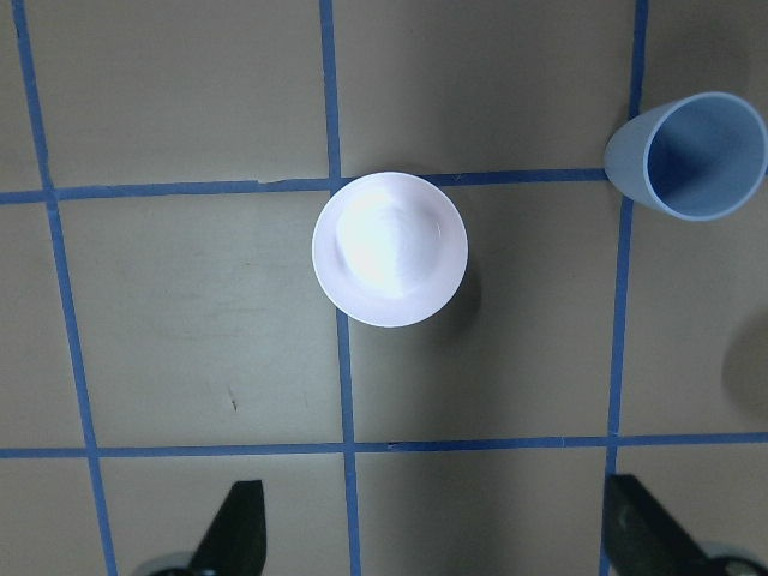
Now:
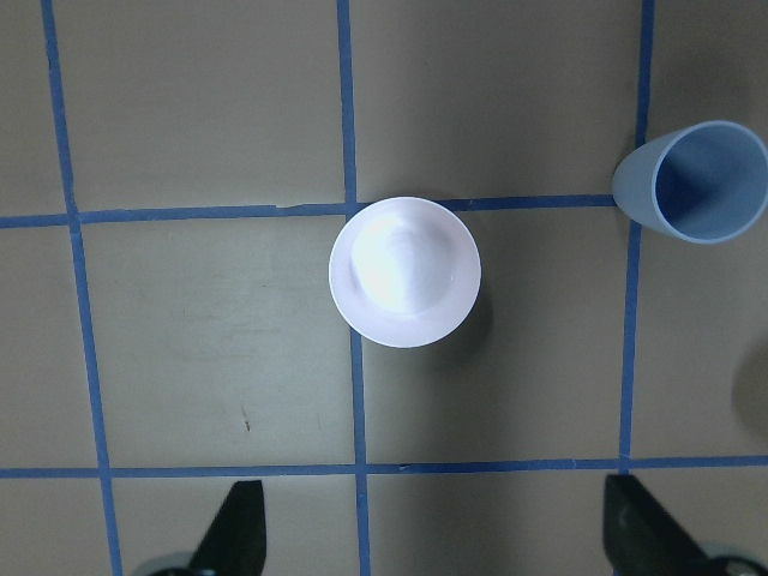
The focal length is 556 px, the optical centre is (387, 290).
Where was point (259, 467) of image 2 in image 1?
[247, 446]
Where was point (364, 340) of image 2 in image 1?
[350, 319]
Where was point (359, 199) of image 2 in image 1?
[343, 174]
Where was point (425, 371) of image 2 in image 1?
[412, 349]
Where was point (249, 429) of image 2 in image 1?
[236, 408]
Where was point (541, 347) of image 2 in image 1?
[530, 325]
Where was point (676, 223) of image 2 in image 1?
[667, 199]
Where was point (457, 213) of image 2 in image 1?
[444, 188]
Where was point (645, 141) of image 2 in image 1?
[638, 112]
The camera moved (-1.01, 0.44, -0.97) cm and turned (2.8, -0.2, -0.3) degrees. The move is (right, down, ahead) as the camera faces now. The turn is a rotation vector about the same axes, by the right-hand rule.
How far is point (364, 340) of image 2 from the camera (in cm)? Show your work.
Same point in image 1: (350, 319)
Lens distortion: small
With the camera's turn undone = (350, 319) rotated by (-2.8, 0.2, 0.3) degrees = (352, 346)
Disparity in x = 352 − 364 = -12 px
Pixels from centre = 352 − 387 = -35 px
Depth = (focal length × move right − pixels from centre × move ahead) ÷ disparity = (556 × (-1.01) − (-35) × (-0.97)) ÷ (-12) = (-561.56 − 33.95) ÷ (-12) = -595.51 ÷ (-12) = 49.6 cm
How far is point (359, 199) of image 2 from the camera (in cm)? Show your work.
Same point in image 1: (343, 174)
Lens distortion: small
With the camera's turn undone = (343, 174) rotated by (-2.8, 0.2, 0.3) degrees = (346, 202)
Disparity in x = 346 − 359 = -13 px
Pixels from centre = 346 − 387 = -41 px
Depth = (focal length × move right − pixels from centre × move ahead) ÷ disparity = (556 × (-1.01) − (-41) × (-0.97)) ÷ (-13) = (-561.56 − 39.77) ÷ (-13) = -601.33 ÷ (-13) = 46.3 cm
